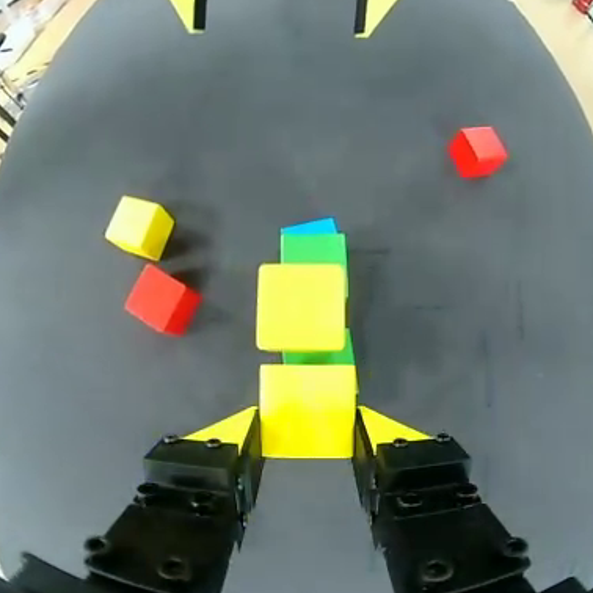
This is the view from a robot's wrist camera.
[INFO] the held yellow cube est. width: 2.9 centimetres
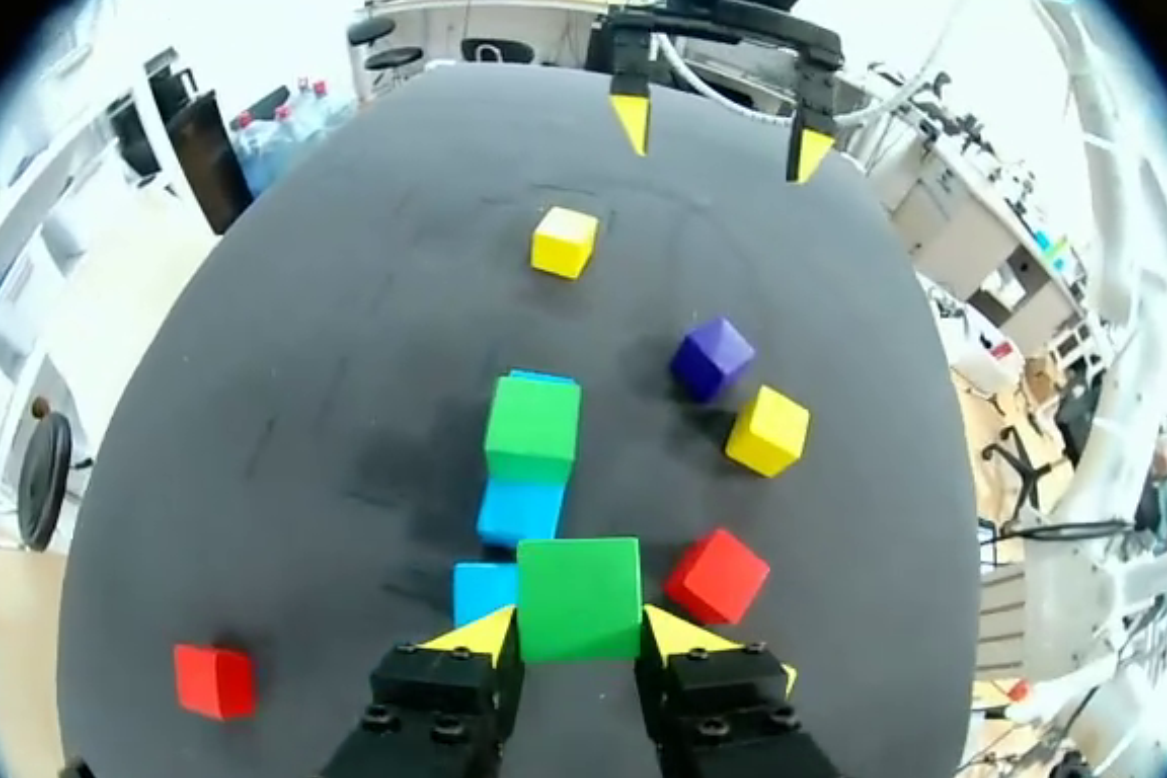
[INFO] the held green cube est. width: 3.0 centimetres
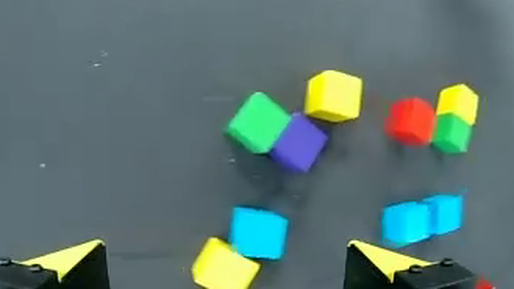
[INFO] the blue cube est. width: 3.9 centimetres
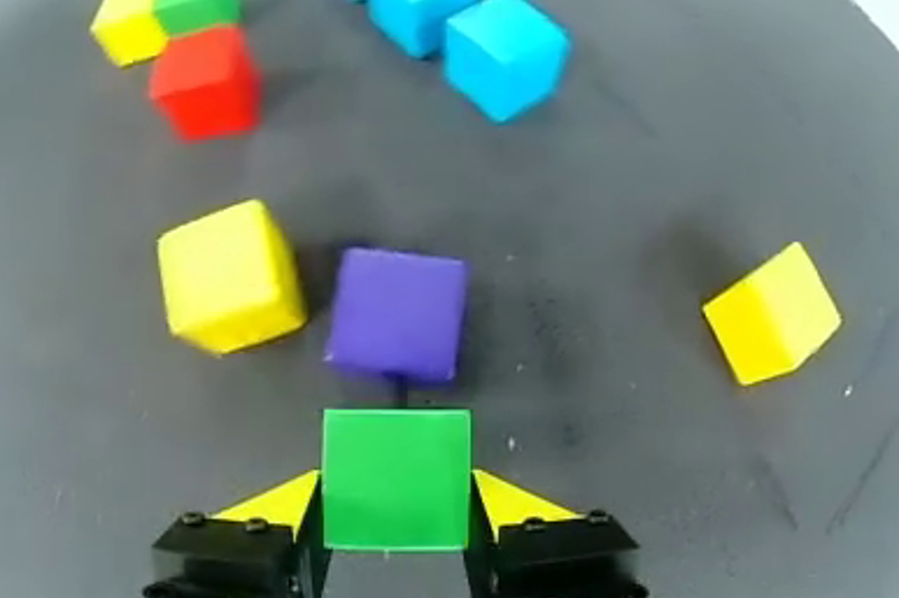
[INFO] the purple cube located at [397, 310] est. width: 3.0 centimetres
